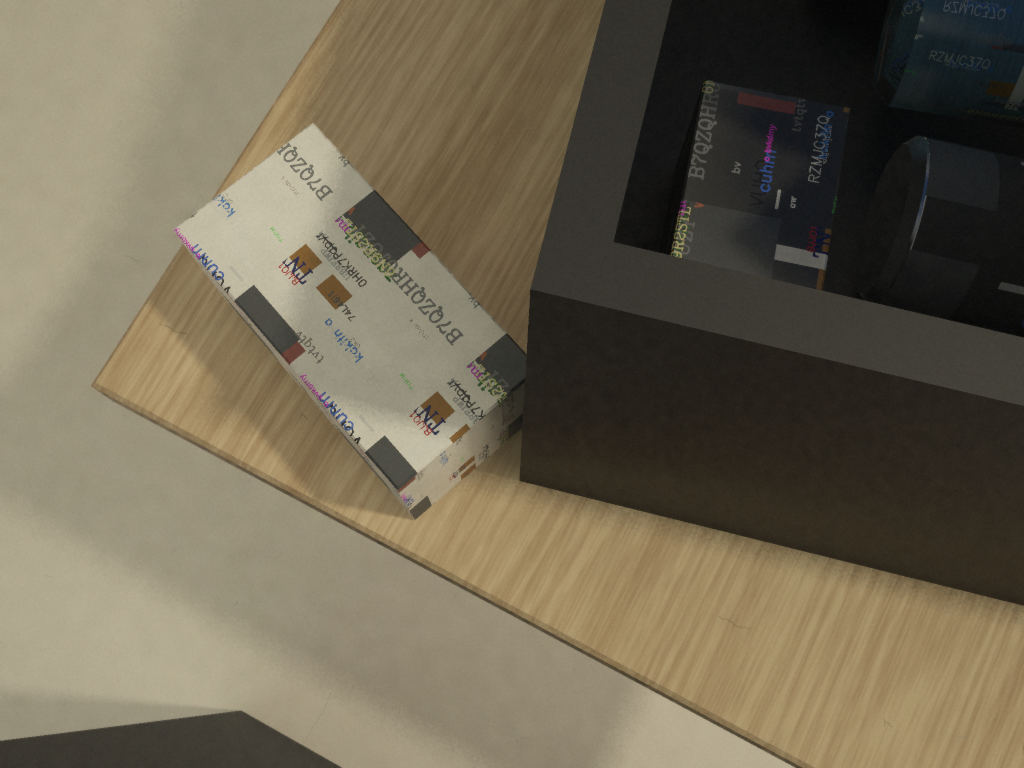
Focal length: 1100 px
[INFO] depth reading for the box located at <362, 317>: 37.1 centimeters
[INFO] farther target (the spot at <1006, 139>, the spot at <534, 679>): the spot at <534, 679>
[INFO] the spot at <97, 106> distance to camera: 121.2 centimeters
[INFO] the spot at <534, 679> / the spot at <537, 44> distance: 72.1 centimeters
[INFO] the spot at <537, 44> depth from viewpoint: 47.9 centimeters
